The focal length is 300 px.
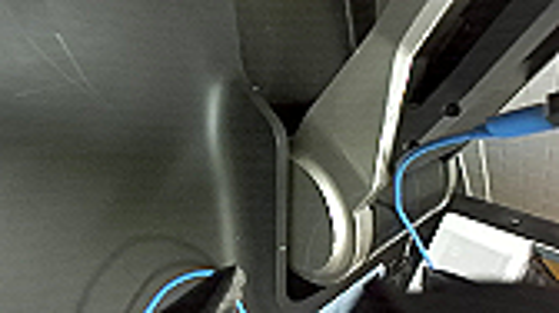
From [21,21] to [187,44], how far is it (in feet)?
0.29

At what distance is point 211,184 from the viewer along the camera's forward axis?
230 mm

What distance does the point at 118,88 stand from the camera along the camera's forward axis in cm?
18.3

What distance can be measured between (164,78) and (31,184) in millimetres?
98

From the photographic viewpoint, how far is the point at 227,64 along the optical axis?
0.740 feet

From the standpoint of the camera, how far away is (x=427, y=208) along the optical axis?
11.28 inches

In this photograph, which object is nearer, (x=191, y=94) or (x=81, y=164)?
(x=81, y=164)

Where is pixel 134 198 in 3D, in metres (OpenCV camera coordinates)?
(-0.093, 0.022, 0.198)

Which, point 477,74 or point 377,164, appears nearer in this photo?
point 477,74

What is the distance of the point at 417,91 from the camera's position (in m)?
0.19

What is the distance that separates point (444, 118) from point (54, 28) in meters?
0.22

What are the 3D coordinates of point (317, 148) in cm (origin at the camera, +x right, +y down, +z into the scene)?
(3.1, -1.2, 21.6)

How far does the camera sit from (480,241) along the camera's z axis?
2.731 ft

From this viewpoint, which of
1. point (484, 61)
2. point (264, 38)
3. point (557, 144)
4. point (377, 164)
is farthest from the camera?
point (557, 144)

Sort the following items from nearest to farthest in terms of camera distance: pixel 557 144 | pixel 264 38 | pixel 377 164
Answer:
pixel 377 164 < pixel 264 38 < pixel 557 144

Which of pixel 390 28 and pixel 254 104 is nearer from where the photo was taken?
pixel 390 28

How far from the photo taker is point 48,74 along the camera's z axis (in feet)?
0.53

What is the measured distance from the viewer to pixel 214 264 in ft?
0.79

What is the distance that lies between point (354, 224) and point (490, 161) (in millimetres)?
1598

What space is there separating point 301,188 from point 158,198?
0.10 m

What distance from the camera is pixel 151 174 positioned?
20.2 centimetres

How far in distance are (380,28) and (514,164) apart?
5.245 feet

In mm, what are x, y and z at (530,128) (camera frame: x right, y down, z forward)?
(104, -15, 120)
